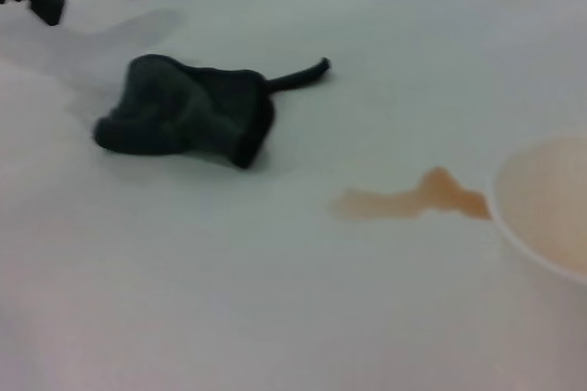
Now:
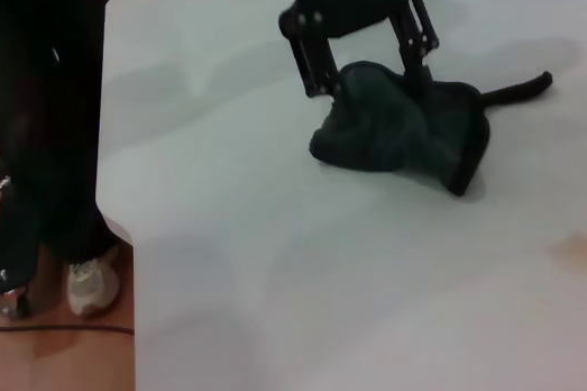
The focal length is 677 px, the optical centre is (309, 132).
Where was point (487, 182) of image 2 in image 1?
[272, 155]
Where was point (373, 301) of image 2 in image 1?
[154, 270]
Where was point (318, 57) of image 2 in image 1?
moved
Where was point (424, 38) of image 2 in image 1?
moved
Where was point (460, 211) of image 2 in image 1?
[245, 182]
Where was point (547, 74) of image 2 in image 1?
[325, 60]
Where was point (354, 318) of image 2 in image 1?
[133, 288]
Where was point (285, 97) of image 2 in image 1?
[71, 94]
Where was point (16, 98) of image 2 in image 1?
out of view
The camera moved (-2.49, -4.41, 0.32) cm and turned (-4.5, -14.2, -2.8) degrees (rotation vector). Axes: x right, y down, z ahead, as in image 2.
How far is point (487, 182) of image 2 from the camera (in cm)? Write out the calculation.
Match in image 1: (272, 155)
Lens distortion: small
Corrected for the turn = (272, 155) rotated by (4.5, 14.2, 2.8) degrees = (442, 104)
Parallax in y = 104 − 182 = -78 px
Pixels from centre = 104 − 132 = -28 px
Depth = (focal length × move down − pixels from centre × move ahead) / parallax = (677 × (-4.41) − (-28) × 0.32) / (-78) = (-2985.57 − (-8.96)) / (-78) = -2976.61 / (-78) = 38.2 cm
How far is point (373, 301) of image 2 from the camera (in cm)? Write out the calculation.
Match in image 1: (154, 270)
Lens distortion: small
Corrected for the turn = (154, 270) rotated by (4.5, 14.2, 2.8) degrees = (320, 209)
Parallax in y = 209 − 301 = -92 px
Pixels from centre = 209 − 132 = 77 px
Depth = (focal length × move down − pixels from centre × move ahead) / parallax = (677 × (-4.41) − 77 × 0.32) / (-92) = (-2985.57 − 24.64) / (-92) = -3010.21 / (-92) = 32.7 cm
